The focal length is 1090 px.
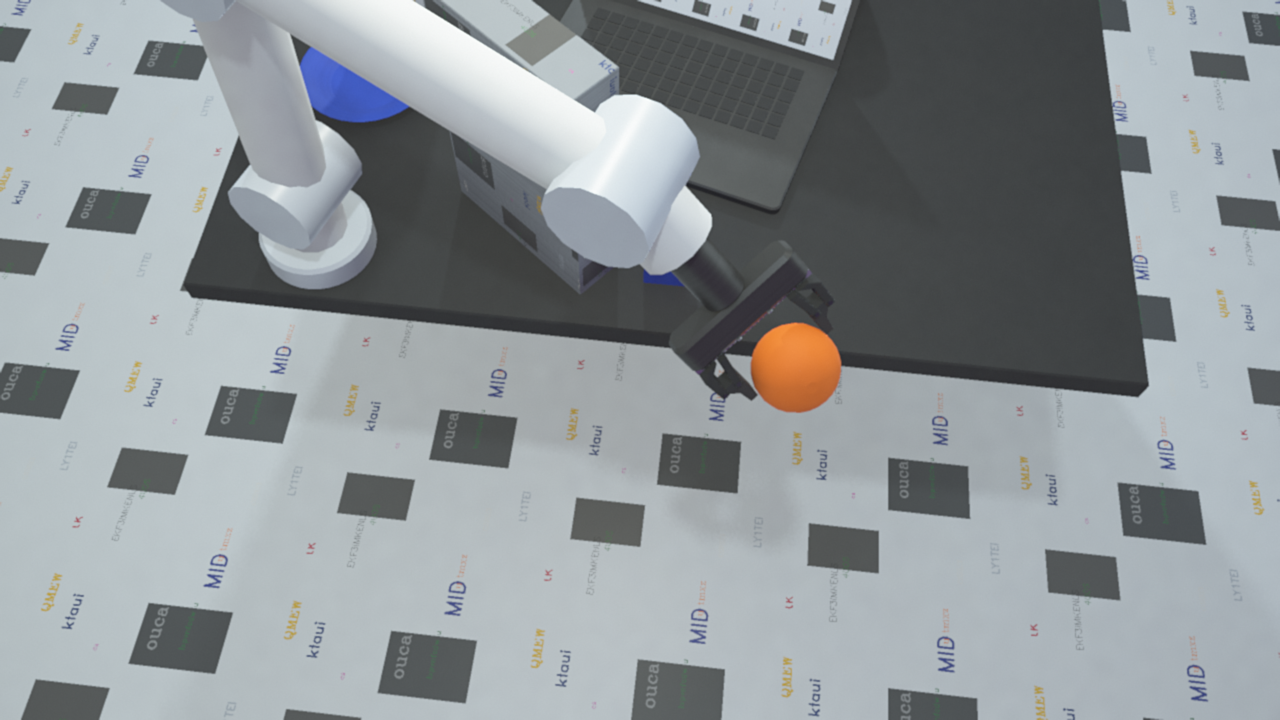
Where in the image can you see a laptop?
(728, 78)

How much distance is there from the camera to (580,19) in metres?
1.31

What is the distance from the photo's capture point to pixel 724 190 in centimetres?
118.9

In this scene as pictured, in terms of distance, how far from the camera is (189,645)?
1682 millimetres

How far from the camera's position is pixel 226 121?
7.160 feet

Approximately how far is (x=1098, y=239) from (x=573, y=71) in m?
0.63

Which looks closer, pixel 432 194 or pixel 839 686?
pixel 432 194

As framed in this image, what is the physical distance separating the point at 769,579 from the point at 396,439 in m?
0.67

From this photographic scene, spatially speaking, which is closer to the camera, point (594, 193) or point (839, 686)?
point (594, 193)

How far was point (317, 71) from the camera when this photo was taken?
1.26 m

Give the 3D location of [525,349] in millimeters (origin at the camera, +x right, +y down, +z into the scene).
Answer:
(-205, -19, 1944)

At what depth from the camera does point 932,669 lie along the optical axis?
1686 millimetres

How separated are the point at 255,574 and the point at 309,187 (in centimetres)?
92.3

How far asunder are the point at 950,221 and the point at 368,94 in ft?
2.21

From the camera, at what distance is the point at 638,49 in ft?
4.21

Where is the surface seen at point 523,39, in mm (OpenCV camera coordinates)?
(-98, -268, 910)

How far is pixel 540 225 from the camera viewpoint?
1.09 metres

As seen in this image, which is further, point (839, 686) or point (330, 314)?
point (330, 314)
